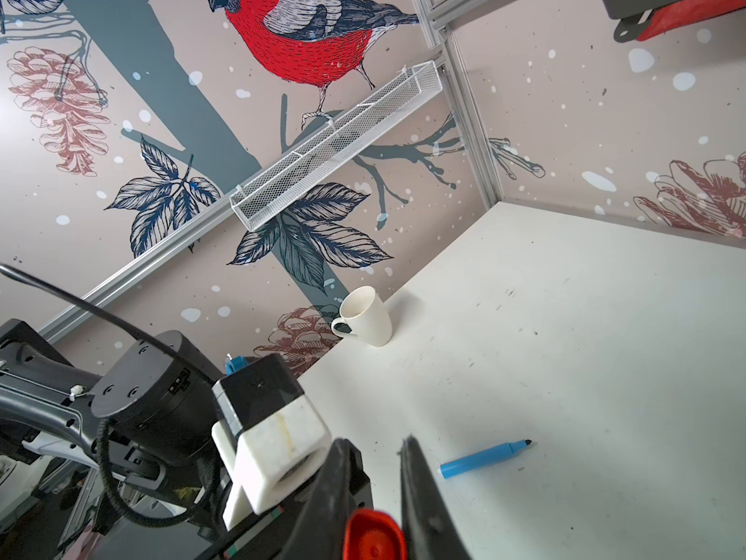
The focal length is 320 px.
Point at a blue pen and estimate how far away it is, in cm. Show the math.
Location: (485, 456)
Edges: (441, 473), (531, 442)
Span in pixels = √((531 − 441)² + (473 − 442)²) = 95 px
Real span ≈ 11.9 cm
Depth = focal length × real span ÷ span in pixels = 320 × 11.9 ÷ 95 = 40.1 cm
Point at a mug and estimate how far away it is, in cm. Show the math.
Location: (364, 317)
Edges: (339, 307), (391, 321)
Span in pixels = √((391 − 339)² + (321 − 307)²) = 54 px
Real span ≈ 10.7 cm
Depth = focal length × real span ÷ span in pixels = 320 × 10.7 ÷ 54 = 63.4 cm
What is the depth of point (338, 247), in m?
0.747
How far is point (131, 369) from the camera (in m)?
0.202
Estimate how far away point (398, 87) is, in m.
0.627
